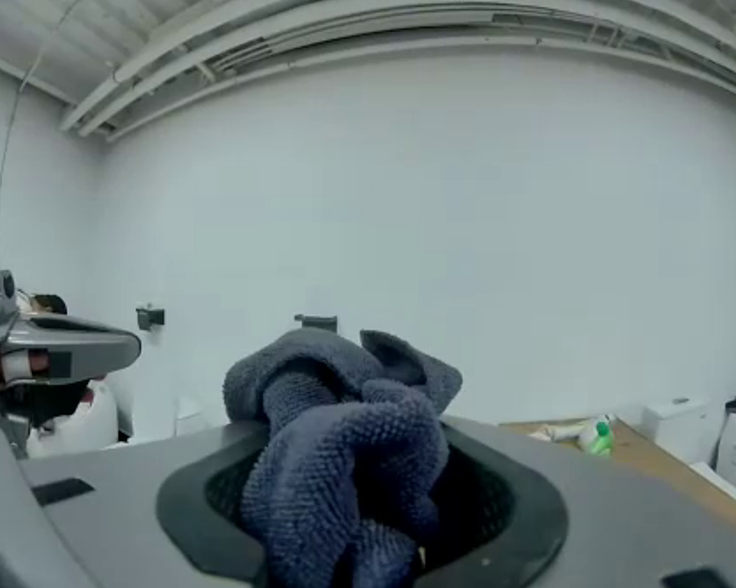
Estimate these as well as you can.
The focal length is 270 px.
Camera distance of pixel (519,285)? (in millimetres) 984 mm
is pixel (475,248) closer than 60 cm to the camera no
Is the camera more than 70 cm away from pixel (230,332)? yes
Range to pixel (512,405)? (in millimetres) 983 mm
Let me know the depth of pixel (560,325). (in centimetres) 94.5 cm
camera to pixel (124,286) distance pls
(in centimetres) 151.2 cm
